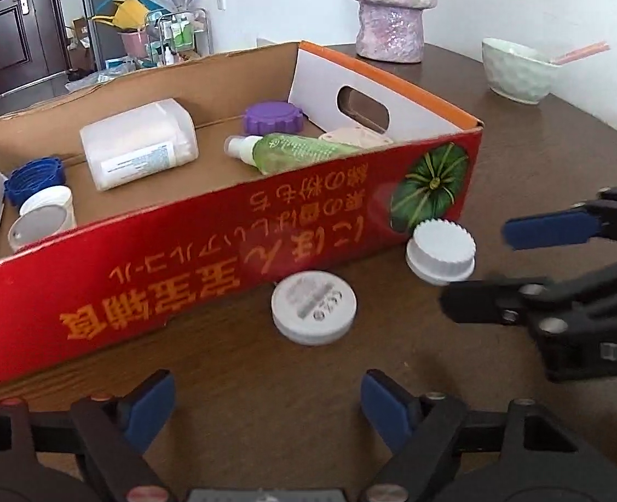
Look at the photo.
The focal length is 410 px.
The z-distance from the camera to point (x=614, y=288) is 0.106 m.
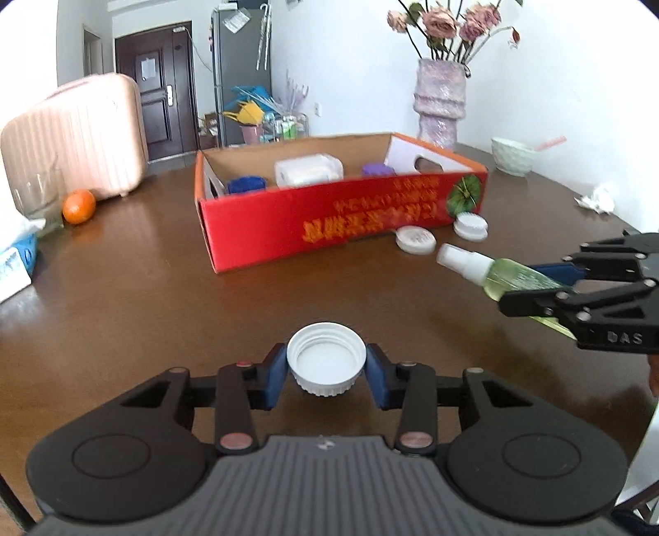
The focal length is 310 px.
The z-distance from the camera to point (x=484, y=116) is 0.741 m.
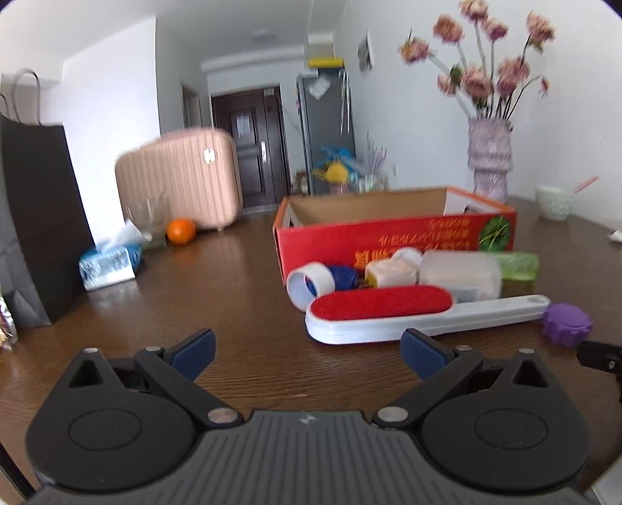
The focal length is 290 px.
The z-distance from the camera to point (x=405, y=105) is 1.590 m.
